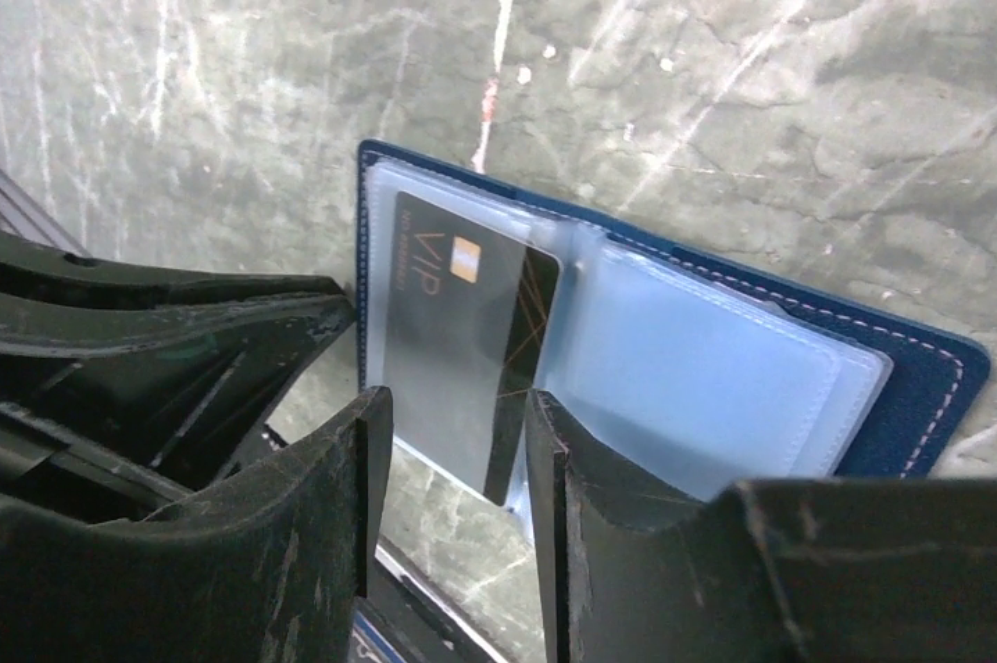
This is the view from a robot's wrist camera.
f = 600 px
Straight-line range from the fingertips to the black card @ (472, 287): 3.3 cm.
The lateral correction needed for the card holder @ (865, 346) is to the right.
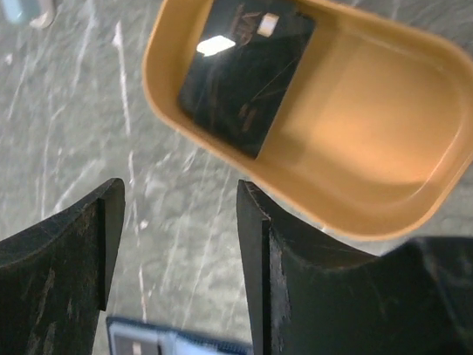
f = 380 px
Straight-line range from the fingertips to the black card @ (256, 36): 11.9 cm.
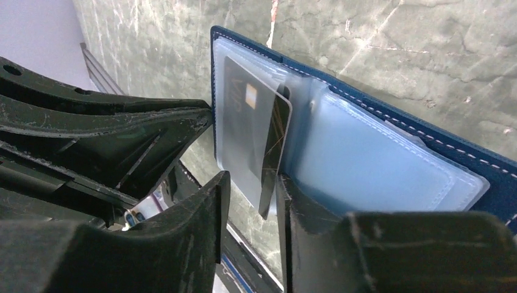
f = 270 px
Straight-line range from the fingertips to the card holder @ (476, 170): 10.0 cm.
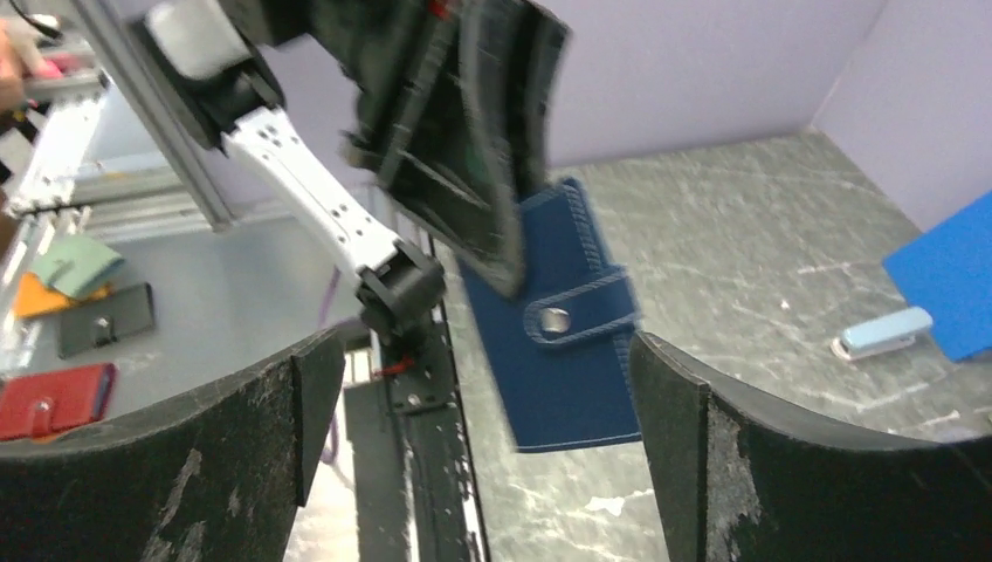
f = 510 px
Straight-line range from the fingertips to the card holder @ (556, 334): 5.8 cm.
